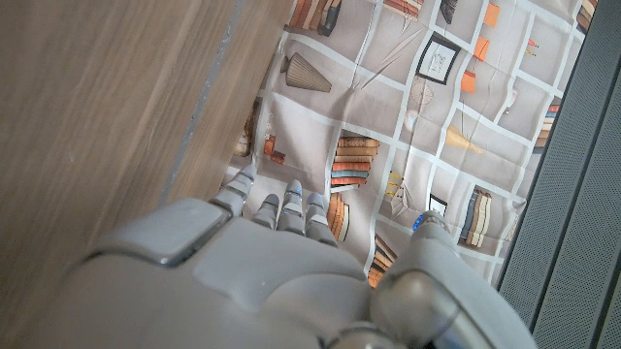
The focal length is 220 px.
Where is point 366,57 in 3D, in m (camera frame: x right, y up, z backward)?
(0.138, 0.305, -0.572)

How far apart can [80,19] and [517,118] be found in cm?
91.7

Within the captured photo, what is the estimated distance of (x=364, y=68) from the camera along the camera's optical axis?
1.893 ft

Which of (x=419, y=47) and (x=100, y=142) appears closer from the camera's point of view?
(x=100, y=142)

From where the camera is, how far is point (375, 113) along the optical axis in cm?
57.0

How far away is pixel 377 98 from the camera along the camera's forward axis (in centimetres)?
57.6

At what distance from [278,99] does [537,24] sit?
0.797 meters

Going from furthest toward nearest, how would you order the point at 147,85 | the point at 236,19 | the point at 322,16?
the point at 322,16 > the point at 236,19 > the point at 147,85

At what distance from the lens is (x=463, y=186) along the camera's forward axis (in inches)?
25.32

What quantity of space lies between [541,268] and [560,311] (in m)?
0.183

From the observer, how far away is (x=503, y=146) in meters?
0.652

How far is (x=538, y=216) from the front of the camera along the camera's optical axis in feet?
3.857

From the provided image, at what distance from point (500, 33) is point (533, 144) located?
12.80 inches

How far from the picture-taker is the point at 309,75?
21.44 inches

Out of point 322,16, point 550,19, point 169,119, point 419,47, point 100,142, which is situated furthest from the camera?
point 550,19

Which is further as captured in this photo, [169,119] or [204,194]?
[204,194]

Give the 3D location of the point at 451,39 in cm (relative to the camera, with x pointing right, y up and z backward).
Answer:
(38.2, 36.8, -60.0)

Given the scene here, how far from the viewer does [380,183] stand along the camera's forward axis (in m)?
0.574

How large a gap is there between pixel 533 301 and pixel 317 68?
1454 mm

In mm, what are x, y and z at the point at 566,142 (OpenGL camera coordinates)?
(1361, 196, -1168)

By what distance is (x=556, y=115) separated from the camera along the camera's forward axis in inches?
27.49

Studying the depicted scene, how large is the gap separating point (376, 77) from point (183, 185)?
1.712ft

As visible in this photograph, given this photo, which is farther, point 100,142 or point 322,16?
point 322,16
